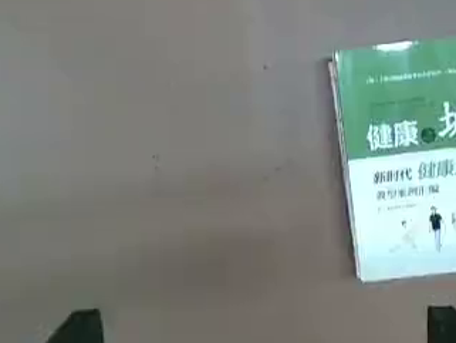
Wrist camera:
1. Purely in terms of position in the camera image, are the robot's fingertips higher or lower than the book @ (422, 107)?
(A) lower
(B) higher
A
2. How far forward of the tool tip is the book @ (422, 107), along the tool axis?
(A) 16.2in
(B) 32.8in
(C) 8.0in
A
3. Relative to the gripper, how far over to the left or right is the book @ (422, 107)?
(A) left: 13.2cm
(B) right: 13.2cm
B
